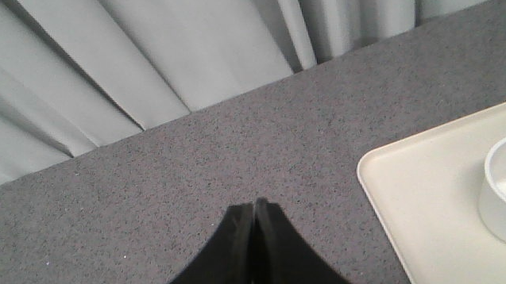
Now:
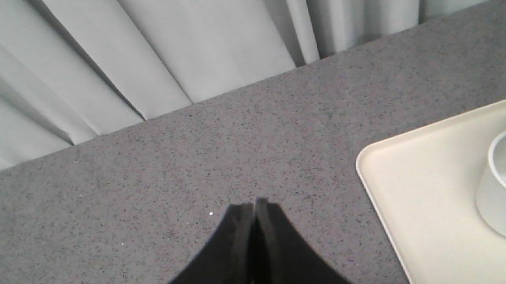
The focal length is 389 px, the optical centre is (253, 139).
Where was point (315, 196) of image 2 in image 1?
[317, 204]
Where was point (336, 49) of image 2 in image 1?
[333, 54]
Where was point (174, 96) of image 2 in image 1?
[172, 105]
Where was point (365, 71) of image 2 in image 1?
[363, 75]
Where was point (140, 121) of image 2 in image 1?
[139, 132]
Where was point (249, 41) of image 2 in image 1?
[246, 49]
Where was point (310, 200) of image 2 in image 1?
[311, 208]
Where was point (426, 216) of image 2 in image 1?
[429, 222]
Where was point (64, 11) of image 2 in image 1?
[60, 26]
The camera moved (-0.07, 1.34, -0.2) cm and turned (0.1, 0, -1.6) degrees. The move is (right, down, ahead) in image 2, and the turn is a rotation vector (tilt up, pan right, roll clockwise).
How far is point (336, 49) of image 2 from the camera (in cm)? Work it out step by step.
Same point in image 1: (333, 54)
Lens distortion: small
Corrected for the turn = (333, 54) rotated by (-0.1, 0, 1.6) degrees = (335, 57)
Shift in y = 57 − 49 = 8 px, too small to triangulate
Depth ≈ 67.6 cm
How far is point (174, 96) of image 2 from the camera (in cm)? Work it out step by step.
Same point in image 1: (172, 105)
Lens distortion: small
Corrected for the turn = (172, 105) rotated by (-0.1, 0, 1.6) degrees = (173, 103)
Shift in y = 103 − 96 = 7 px, too small to triangulate
Depth ≈ 65.8 cm
